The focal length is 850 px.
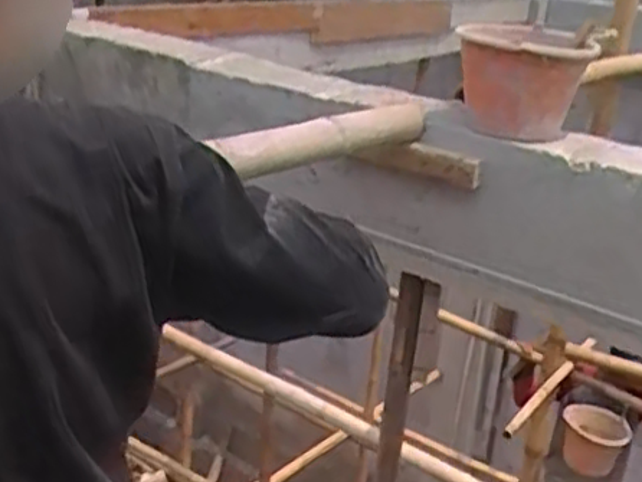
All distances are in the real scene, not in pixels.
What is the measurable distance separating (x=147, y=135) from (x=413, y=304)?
1.316m

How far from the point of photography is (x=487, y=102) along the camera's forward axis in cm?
158.6

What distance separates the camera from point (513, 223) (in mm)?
1681

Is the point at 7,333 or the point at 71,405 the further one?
the point at 71,405

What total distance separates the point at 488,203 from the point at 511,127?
0.532ft

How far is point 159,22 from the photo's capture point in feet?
9.059

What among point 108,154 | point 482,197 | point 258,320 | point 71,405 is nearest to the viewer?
point 108,154

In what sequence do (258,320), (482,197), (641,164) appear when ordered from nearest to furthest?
1. (258,320)
2. (641,164)
3. (482,197)

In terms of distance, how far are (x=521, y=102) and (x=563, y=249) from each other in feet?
0.969

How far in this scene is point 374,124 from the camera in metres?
1.551

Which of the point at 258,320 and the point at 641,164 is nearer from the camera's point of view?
the point at 258,320

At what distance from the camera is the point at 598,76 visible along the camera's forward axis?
257.0 cm

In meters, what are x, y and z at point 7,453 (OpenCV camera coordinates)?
(-0.249, 0.170, 0.678)

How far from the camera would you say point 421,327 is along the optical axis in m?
1.884

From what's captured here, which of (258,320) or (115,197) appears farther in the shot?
(258,320)

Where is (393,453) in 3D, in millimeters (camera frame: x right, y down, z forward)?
(177, 519, 2061)

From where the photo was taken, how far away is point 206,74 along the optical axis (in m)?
2.050

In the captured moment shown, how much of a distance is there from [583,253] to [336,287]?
3.166ft

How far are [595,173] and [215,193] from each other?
1017mm

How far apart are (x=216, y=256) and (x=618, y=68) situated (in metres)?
2.284

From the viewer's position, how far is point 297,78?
2.386m

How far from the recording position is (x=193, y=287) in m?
0.730

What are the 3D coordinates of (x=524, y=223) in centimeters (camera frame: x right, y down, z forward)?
(40.2, -3.4, 166.9)
